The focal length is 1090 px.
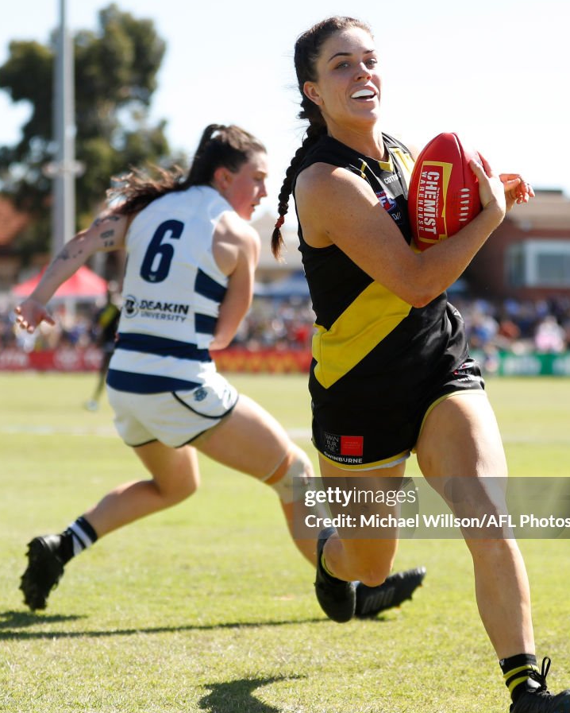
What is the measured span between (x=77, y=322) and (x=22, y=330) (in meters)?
39.4

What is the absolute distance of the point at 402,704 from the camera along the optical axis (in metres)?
3.76

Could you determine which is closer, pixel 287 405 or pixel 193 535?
pixel 193 535

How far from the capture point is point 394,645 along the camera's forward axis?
180 inches

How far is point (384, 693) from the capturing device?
3.89 meters

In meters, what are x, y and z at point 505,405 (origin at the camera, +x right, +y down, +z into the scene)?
(4.11, 0.92, 20.37)

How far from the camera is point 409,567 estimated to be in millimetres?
6348

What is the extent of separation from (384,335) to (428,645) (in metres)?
1.53

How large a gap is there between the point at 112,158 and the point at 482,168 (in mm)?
52639

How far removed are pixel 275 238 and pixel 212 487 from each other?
5748 millimetres

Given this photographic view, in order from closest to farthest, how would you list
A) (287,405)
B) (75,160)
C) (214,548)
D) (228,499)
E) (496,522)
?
1. (496,522)
2. (214,548)
3. (228,499)
4. (287,405)
5. (75,160)

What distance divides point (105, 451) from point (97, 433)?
2.20m

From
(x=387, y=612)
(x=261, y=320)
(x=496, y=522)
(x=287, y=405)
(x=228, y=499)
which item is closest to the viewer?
(x=496, y=522)

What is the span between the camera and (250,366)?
34.7m

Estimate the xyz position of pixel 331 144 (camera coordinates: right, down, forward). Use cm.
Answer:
(16, -74, 385)

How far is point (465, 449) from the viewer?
358 cm

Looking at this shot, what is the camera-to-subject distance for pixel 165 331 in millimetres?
5101

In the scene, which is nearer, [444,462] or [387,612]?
[444,462]

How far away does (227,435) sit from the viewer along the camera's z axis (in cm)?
504

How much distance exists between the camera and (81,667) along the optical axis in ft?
13.9

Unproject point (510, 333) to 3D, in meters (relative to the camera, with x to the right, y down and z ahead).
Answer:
(8.36, -0.85, 40.44)

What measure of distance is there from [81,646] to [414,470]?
6.55m
